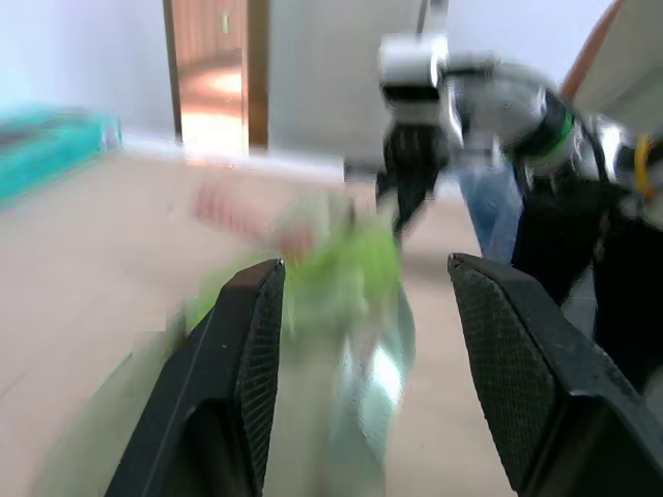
<question>how far is the point at (x=253, y=443) from the point at (x=548, y=100) in real life
In centimetres, please. Just the number.</question>
<answer>34.9</answer>
<question>How long would a straight line from the point at (x=252, y=439) to the point at (x=497, y=104) be, in centimetres? Just the number.</question>
<answer>31.2</answer>
<question>what is distance of the point at (x=88, y=323) to the camera
In centimetres, please. Just the number.</question>
<answer>34.5</answer>
<question>From the camera, how far is the point at (x=608, y=173), in centimetres? Just the number.</question>
<answer>36.7</answer>
<question>What's the camera's distance to the point at (x=418, y=95), in centimetres? Just the number.</question>
<answer>28.8</answer>
<question>camera to the point at (x=497, y=104) distance pls
In centimetres, please. Just the number.</question>
<answer>30.7</answer>
